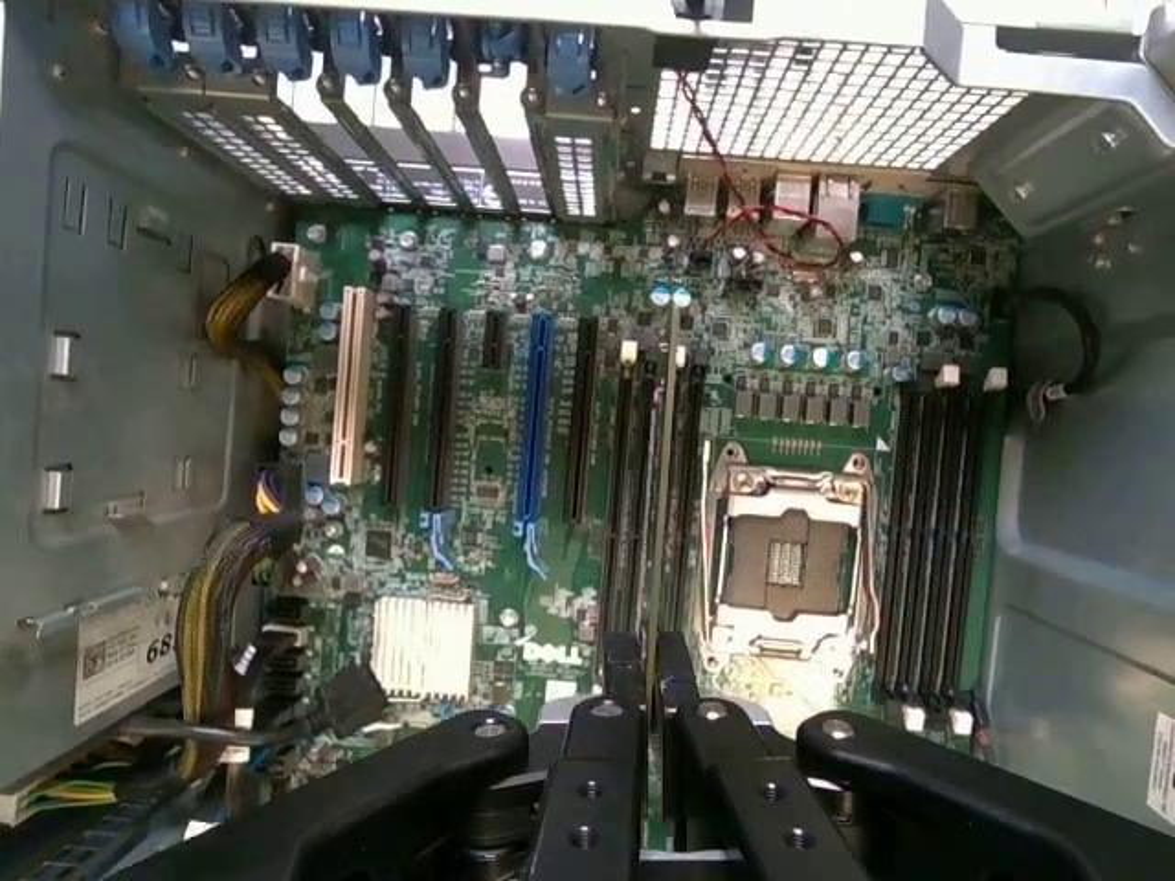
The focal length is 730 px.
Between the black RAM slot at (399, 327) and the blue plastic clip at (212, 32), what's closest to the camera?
Looks like the blue plastic clip.

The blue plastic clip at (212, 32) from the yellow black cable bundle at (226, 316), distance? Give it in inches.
The distance is about 3.6 in.

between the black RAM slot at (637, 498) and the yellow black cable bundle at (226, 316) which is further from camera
The black RAM slot is the more distant one.

